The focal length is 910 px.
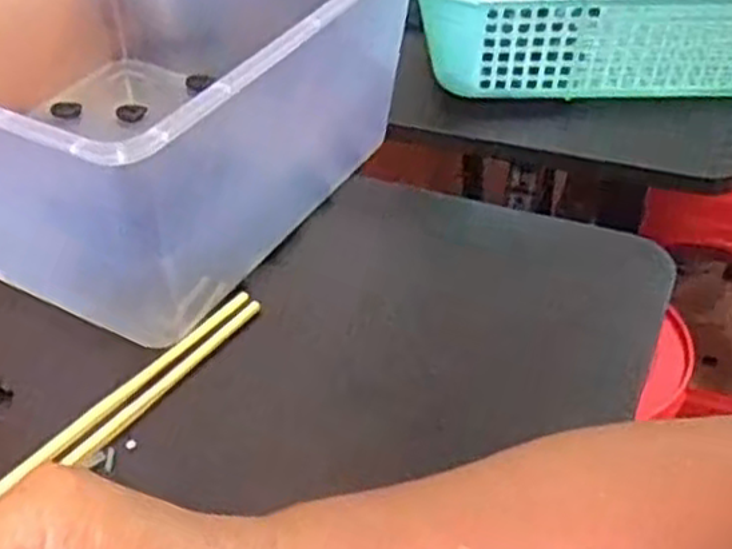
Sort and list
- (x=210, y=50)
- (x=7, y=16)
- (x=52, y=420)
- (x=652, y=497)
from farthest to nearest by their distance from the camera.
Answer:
(x=210, y=50)
(x=7, y=16)
(x=52, y=420)
(x=652, y=497)

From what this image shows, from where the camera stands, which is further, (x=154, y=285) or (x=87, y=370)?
(x=87, y=370)

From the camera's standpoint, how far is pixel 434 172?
26.17 inches

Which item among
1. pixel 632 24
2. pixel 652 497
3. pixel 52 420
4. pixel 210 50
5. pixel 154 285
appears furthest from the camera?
pixel 210 50

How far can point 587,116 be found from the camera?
645 millimetres

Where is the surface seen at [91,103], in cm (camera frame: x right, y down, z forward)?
(-20.9, -13.0, 68.5)

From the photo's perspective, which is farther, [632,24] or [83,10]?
[83,10]

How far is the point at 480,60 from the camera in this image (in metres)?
0.621

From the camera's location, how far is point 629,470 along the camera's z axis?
1.110 ft

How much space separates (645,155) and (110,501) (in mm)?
434

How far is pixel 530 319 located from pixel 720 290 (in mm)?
1091

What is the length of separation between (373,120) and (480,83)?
8.0 cm

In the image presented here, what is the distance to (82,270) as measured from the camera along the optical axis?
1.506ft

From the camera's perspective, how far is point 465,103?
65.7cm

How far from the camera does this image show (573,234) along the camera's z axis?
1.765 ft

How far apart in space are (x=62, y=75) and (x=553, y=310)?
1.424ft

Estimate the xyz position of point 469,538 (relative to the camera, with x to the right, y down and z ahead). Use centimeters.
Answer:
(3.6, 9.3, 32.1)

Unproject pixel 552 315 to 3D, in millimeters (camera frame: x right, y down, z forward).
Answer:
(105, 23, 517)

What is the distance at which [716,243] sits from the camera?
1099 millimetres

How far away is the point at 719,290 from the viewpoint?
1.495 m

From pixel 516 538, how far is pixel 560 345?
0.198m

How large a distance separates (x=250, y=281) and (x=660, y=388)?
59.0cm

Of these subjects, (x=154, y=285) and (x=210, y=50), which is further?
(x=210, y=50)
